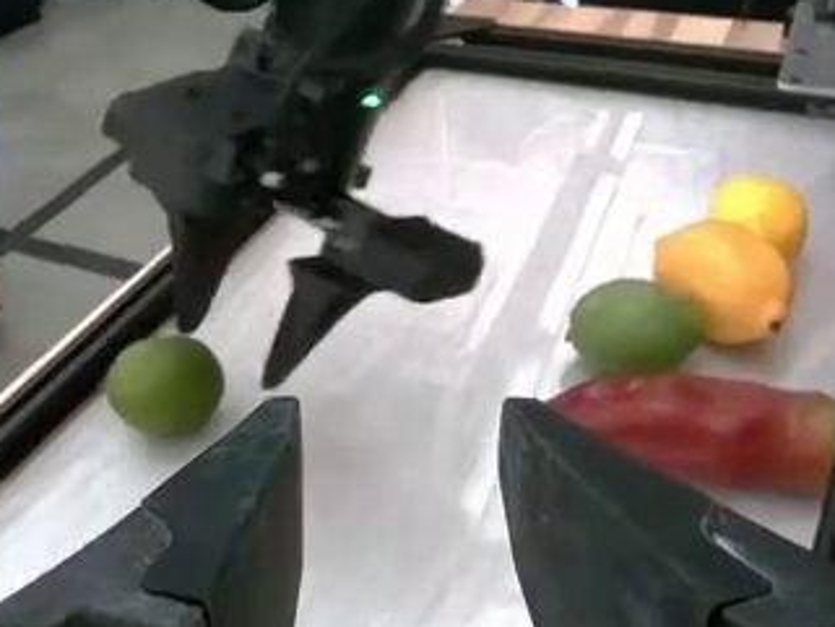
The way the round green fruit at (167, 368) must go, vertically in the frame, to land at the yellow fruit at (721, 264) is up.
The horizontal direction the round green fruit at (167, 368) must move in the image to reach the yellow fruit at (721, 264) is right.
